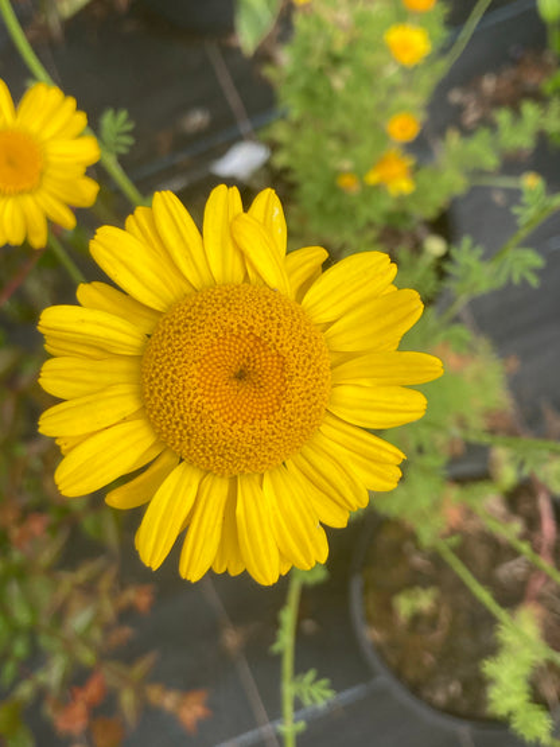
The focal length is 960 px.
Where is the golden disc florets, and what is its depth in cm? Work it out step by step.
Pixel: (236, 378)
Edge pixels: (195, 465), (277, 292)
Size in pixels = sqrt((277 - 195)**2 + (465 - 292)**2) = 191 px
Actual size ~ 1.8 cm
Depth = focal length * actual size / size in pixels = 960 * 1.8 / 191 = 9.0 cm
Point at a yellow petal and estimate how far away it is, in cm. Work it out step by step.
Pixel: (388, 369)
Edge pixels: (333, 372), (442, 366)
Size in pixels = sqrt((442 - 333)**2 + (372 - 366)**2) = 109 px
Actual size ~ 1.0 cm
Depth = focal length * actual size / size in pixels = 960 * 1.0 / 109 = 8.8 cm
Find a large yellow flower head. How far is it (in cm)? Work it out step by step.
Pixel: (230, 385)
Edge pixels: (90, 248), (392, 487)
Size in pixels = sqrt((392 - 90)**2 + (487 - 248)**2) = 385 px
Actual size ~ 3.6 cm
Depth = focal length * actual size / size in pixels = 960 * 3.6 / 385 = 9.0 cm
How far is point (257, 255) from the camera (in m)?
0.087
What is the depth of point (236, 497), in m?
0.094
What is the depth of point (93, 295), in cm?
9.0
